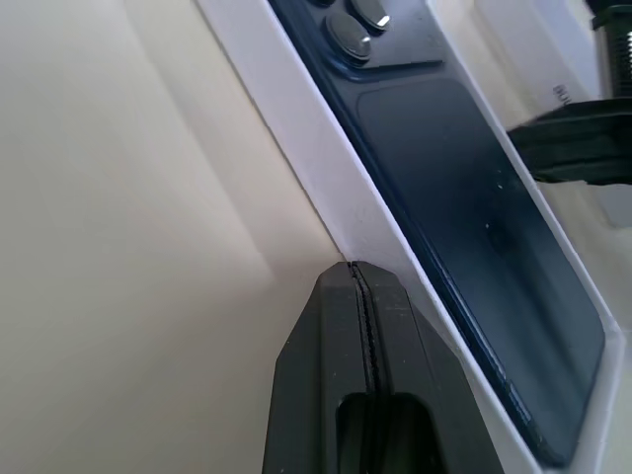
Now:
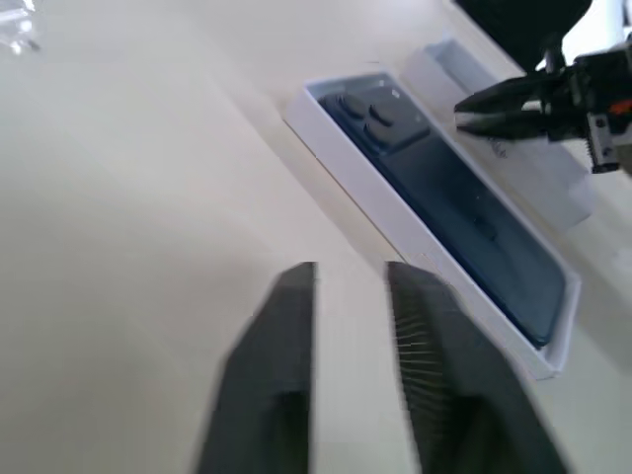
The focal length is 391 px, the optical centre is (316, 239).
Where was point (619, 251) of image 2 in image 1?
out of view
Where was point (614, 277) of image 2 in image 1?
out of view
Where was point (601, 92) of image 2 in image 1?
out of view
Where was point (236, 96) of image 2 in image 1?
out of view
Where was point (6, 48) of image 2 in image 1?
out of view
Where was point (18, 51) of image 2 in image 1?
out of view
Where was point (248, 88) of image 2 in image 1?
out of view
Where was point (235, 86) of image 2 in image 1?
out of view
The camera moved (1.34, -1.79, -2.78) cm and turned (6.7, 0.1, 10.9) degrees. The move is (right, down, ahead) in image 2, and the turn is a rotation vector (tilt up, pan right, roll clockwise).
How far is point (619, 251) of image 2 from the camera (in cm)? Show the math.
Same point in image 1: out of view, so can't triangulate
Estimated depth ≈ 35.8 cm
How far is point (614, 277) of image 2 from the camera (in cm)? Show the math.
Same point in image 1: out of view, so can't triangulate
Estimated depth ≈ 31.9 cm
